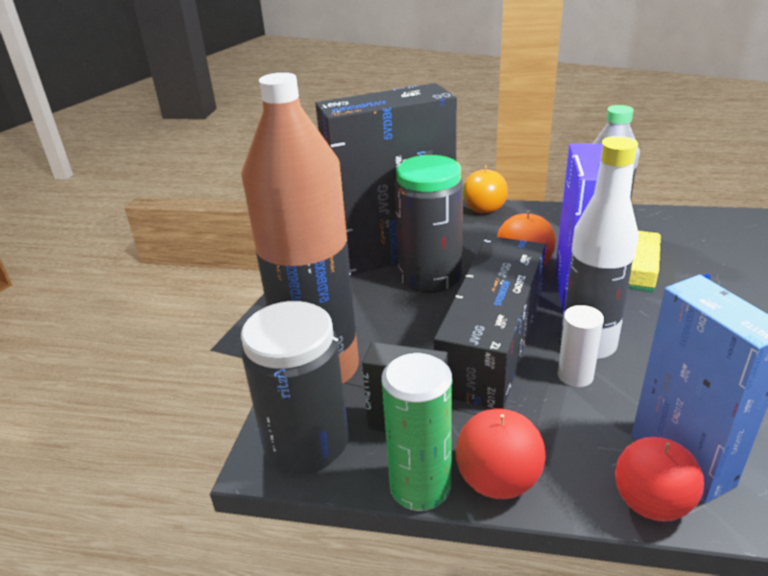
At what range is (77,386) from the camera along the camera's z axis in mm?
1777

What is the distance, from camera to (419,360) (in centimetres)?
50.7

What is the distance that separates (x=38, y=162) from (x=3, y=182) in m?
0.23

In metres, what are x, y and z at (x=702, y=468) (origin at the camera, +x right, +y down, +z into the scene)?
(0.260, 0.147, 0.531)

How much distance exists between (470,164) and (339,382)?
2410mm

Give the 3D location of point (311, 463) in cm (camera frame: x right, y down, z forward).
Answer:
(-6.5, 15.6, 57.9)

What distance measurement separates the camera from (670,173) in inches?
105.39

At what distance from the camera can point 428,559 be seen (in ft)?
4.24

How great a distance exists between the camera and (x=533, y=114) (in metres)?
2.21

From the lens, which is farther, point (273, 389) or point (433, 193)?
point (433, 193)

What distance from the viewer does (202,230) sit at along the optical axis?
2.17 meters

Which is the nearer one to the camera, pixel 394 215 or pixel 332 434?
pixel 332 434

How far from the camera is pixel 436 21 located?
14.284ft

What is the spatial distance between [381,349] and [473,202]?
16.68 inches

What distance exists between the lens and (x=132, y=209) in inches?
85.55

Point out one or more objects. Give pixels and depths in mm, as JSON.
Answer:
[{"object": "box", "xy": [492, 320], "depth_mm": 641}, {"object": "bottle", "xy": [606, 244], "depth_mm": 620}]

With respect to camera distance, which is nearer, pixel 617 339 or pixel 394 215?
pixel 617 339

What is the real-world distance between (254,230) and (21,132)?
3545mm
